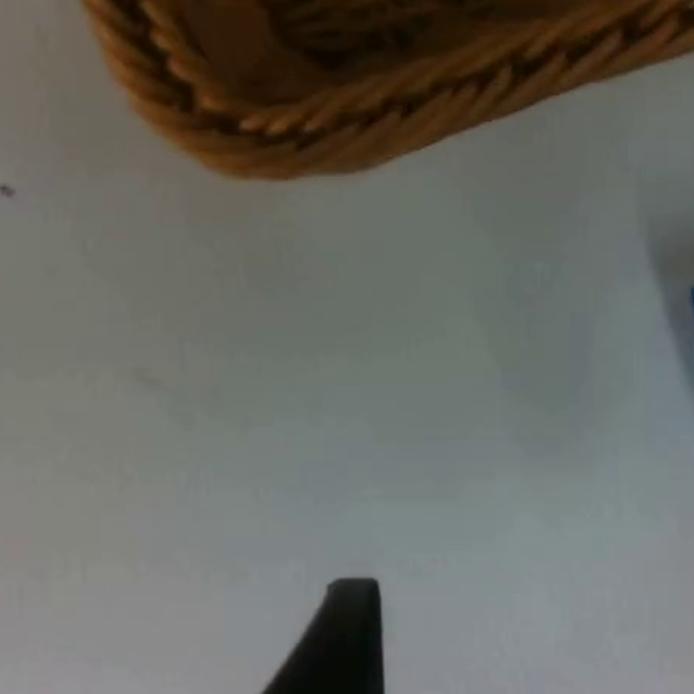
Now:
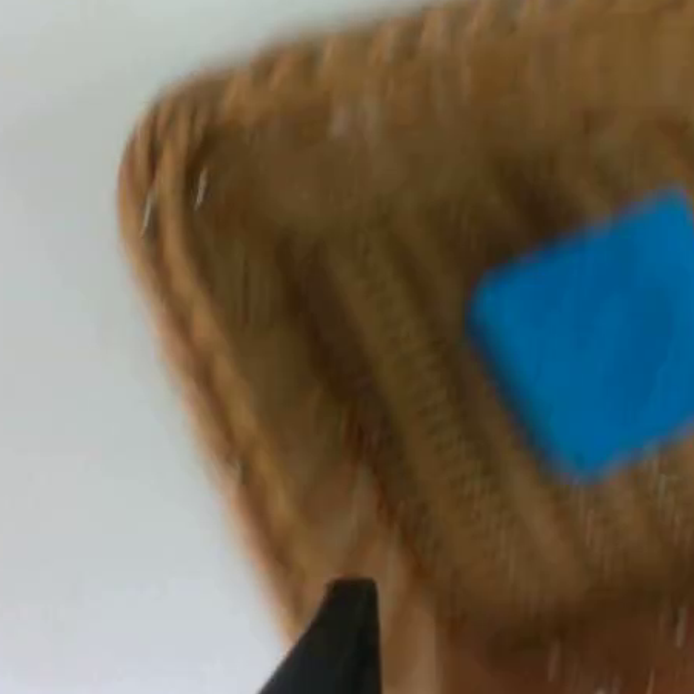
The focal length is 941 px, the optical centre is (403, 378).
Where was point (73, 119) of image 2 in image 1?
out of view
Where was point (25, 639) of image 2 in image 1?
out of view
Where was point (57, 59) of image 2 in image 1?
out of view
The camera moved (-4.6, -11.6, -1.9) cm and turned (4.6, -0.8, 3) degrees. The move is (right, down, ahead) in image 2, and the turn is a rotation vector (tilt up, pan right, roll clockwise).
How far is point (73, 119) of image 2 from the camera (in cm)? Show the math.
Same point in image 1: out of view, so can't triangulate
Depth ≈ 26.5 cm
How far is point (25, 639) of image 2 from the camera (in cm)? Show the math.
Same point in image 1: out of view, so can't triangulate
Depth ≈ 26.4 cm
